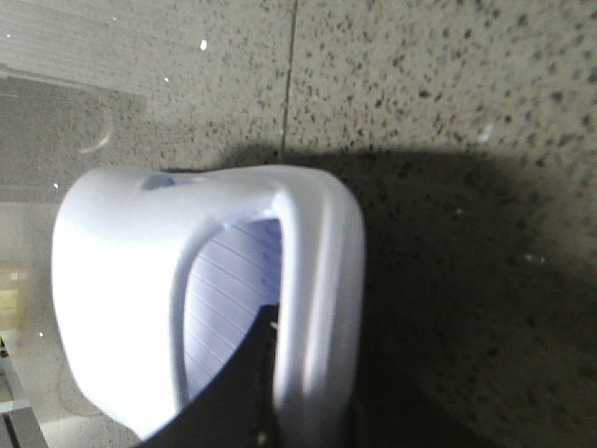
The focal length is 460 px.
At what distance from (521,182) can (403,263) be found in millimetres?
38

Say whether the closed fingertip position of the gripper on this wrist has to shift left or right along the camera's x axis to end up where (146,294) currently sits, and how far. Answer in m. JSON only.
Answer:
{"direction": "left", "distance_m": 0.044}

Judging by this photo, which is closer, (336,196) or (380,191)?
(336,196)

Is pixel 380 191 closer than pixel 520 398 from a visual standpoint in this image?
No

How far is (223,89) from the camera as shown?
201mm

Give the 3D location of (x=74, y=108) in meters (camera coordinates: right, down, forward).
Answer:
(-0.177, -0.084, 0.370)

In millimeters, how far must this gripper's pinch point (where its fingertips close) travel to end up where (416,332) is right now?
30

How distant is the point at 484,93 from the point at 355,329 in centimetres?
6.5

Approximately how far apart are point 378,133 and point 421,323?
55 millimetres

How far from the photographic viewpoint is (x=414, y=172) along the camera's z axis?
0.126 meters

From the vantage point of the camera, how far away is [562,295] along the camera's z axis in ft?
0.320

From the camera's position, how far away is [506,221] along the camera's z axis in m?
0.107

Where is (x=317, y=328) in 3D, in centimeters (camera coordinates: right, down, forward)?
(0.4, 2.1, 8.3)

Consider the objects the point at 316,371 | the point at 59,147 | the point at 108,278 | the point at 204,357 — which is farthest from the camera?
the point at 59,147

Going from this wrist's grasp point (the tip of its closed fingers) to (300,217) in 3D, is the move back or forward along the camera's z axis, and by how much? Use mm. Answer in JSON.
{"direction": "back", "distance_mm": 23}

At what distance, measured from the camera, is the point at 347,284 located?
89mm

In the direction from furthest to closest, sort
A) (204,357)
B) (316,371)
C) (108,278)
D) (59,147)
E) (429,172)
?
(59,147), (204,357), (108,278), (429,172), (316,371)

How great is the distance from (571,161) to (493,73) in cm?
2.8

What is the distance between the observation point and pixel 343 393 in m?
0.079

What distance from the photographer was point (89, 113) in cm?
34.3

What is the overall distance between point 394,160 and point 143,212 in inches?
2.98

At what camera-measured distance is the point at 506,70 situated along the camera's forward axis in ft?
0.352

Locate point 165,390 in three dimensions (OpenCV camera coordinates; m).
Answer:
(-0.036, 0.049, 0.128)

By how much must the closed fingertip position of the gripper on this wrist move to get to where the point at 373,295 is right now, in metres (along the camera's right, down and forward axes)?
(0.020, -0.008, 0.019)

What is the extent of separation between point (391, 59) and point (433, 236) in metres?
0.052

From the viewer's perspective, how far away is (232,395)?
0.075 metres

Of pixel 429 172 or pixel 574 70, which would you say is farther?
pixel 429 172
